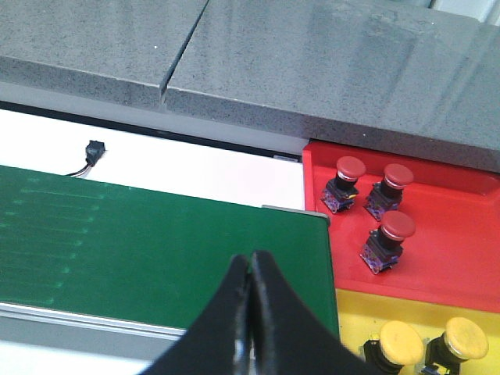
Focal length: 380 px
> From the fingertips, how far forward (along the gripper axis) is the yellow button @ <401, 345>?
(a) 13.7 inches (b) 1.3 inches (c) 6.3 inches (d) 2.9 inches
(c)
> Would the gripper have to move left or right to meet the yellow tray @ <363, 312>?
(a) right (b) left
(a)
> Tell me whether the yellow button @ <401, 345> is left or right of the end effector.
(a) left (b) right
(b)
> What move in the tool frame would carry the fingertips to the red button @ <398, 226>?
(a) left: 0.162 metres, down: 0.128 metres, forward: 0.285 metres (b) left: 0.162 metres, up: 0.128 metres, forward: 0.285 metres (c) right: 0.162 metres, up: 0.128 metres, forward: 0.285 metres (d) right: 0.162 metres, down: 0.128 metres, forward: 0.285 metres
(d)
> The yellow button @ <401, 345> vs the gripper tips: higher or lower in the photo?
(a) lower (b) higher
(a)
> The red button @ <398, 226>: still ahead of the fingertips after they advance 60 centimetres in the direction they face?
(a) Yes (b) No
(b)
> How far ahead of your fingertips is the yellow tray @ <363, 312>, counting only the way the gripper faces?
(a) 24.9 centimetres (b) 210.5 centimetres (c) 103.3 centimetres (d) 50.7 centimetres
(a)
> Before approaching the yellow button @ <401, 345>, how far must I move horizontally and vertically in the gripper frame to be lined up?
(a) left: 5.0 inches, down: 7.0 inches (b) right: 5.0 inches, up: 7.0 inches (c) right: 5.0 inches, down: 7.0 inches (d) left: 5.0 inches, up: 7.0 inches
(c)
